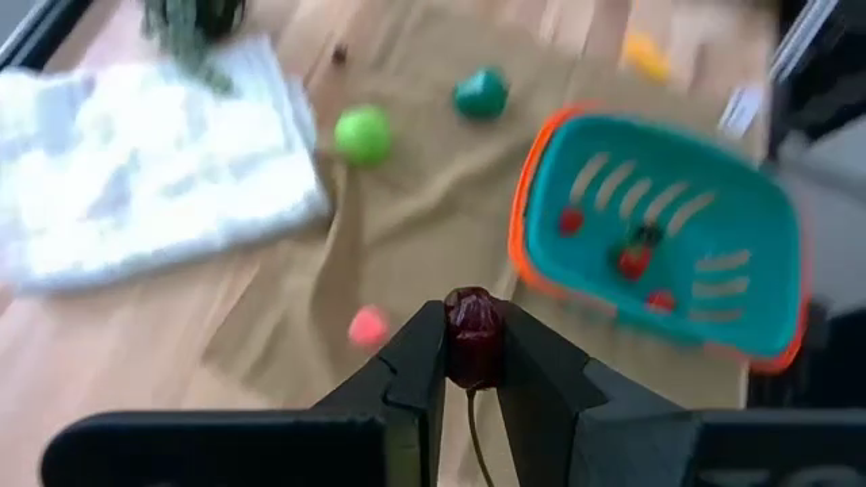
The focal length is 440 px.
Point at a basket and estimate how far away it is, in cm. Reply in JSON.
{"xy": [758, 223], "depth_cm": 37.9}
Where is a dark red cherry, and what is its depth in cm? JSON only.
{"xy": [472, 329], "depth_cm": 9.3}
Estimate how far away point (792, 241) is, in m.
0.353
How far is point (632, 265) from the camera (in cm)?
40.2
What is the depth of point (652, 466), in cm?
4.2
